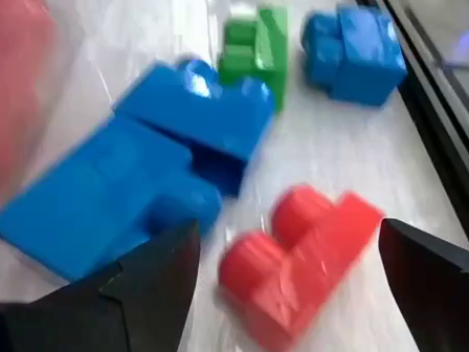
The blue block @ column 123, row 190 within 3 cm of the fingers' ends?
nope
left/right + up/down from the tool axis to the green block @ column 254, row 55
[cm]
Move 1.2 cm to the left and 5.5 cm up.
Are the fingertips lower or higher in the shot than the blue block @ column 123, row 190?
In the shot, the fingertips appear lower than the blue block @ column 123, row 190.
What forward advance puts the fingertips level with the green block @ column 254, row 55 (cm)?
10.6 cm along the approach axis.
